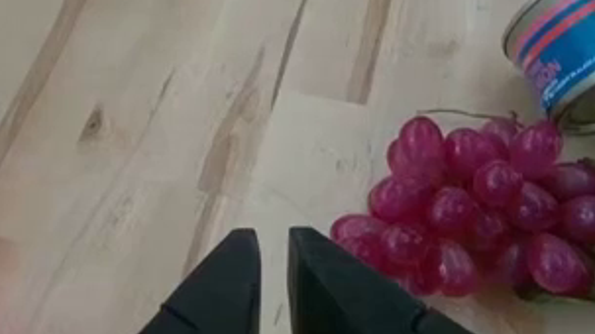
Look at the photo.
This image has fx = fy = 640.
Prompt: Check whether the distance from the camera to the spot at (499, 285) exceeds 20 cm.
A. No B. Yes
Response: B. Yes

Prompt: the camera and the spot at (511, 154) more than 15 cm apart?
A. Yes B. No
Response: A. Yes

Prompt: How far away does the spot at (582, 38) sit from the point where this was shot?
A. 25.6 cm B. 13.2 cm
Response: A. 25.6 cm

